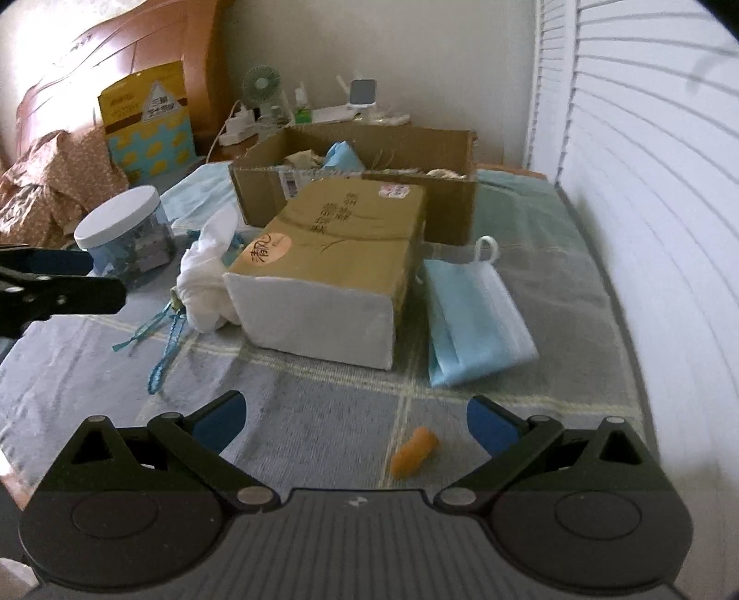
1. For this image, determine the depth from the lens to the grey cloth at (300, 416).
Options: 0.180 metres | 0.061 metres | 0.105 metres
0.180 metres
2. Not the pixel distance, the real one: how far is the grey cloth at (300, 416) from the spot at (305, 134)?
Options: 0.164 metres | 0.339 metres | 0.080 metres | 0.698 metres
0.339 metres
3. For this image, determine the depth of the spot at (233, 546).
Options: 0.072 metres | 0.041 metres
0.041 metres
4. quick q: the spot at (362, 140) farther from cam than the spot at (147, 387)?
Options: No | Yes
Yes
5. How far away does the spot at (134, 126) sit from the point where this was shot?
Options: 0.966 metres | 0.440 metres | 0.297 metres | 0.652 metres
0.652 metres
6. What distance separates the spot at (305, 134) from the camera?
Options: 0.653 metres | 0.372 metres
0.372 metres
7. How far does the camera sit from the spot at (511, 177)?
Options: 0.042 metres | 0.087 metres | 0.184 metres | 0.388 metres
0.388 metres
